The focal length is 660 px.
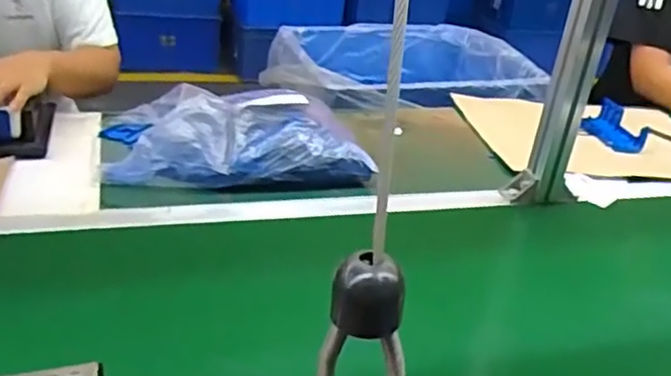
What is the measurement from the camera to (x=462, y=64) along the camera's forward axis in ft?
5.64

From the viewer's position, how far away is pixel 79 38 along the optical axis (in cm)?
111.7

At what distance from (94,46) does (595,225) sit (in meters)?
0.87

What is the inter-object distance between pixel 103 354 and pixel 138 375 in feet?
0.18

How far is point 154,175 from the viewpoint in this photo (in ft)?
2.87

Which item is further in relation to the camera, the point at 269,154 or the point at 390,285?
the point at 269,154

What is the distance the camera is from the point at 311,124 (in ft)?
3.15

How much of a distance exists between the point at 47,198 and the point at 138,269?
14.3 centimetres

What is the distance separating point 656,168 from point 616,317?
28.7 cm

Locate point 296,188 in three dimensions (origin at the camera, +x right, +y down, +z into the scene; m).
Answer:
(-0.054, 0.001, 0.925)

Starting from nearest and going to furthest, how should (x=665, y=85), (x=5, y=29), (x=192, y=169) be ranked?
(x=192, y=169) < (x=5, y=29) < (x=665, y=85)

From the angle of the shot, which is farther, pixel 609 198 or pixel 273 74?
pixel 273 74

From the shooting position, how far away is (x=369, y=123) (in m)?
1.30

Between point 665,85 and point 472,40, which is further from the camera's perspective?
point 472,40

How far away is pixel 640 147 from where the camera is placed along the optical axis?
3.909 ft

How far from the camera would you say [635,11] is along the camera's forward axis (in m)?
1.49

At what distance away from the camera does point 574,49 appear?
0.88m

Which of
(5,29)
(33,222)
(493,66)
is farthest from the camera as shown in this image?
(493,66)

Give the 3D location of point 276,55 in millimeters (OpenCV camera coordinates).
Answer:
(-135, -303, 1508)

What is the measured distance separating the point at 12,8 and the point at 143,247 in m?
0.53

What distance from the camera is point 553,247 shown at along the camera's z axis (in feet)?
3.39

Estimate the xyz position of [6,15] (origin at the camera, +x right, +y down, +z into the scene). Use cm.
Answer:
(-54.8, -28.7, 110.1)

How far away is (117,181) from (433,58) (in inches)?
39.68
